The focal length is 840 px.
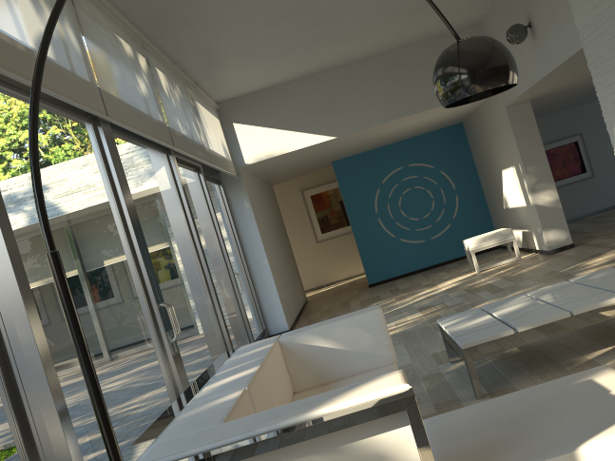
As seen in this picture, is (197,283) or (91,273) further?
(197,283)

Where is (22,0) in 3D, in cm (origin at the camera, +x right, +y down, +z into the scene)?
(-133, -107, 400)

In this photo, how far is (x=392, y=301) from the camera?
10.8 metres

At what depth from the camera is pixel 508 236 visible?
11030mm

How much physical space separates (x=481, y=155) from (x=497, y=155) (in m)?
1.25

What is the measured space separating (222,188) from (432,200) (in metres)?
4.62

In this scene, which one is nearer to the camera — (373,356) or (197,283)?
(373,356)

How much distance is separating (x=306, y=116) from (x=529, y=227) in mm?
3356

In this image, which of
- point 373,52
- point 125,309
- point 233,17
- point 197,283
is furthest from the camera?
point 373,52

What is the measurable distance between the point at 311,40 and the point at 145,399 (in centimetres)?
543

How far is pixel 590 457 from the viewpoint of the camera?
2.13 m

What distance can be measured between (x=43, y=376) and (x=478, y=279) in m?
7.78

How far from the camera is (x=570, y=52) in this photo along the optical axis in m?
7.38

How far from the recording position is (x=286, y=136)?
10.7 metres

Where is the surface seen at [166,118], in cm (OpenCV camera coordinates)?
(-113, -91, 688)

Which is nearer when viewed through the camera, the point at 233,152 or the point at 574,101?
the point at 233,152

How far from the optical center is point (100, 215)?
4.43 m

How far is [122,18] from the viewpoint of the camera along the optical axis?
20.2ft

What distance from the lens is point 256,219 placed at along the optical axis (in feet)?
35.4

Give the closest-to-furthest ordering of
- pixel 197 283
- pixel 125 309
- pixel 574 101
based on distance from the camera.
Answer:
1. pixel 125 309
2. pixel 197 283
3. pixel 574 101

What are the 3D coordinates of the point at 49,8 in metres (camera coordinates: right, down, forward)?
(-1.33, -1.15, 4.43)

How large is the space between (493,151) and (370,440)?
10398 millimetres

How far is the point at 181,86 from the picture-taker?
27.0 feet
